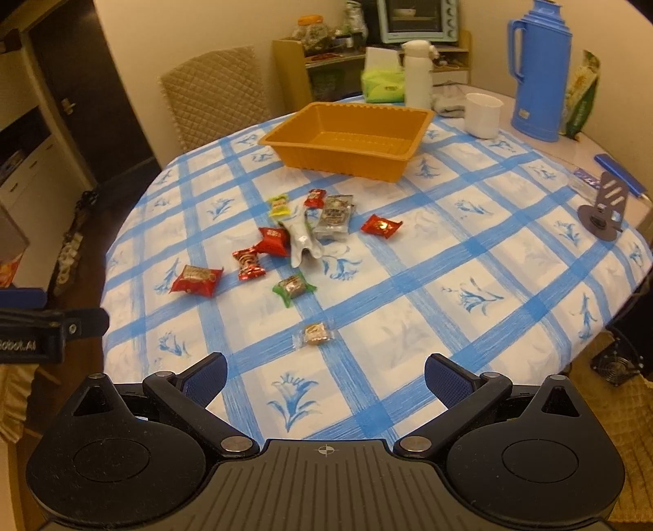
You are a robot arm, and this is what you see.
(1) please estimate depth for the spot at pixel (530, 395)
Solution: ~7.3 cm
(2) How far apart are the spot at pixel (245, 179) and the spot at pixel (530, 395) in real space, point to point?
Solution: ~56.6 cm
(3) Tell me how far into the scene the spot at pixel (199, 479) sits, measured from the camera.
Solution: ~4.4 cm
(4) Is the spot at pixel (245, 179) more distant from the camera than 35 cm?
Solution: yes
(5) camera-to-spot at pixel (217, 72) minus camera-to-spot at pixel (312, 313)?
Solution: ~67.3 cm
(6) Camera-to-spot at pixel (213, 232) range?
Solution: ~45.8 cm
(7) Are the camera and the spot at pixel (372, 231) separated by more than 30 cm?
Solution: yes
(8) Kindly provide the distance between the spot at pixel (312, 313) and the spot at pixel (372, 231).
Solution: ~13.9 cm
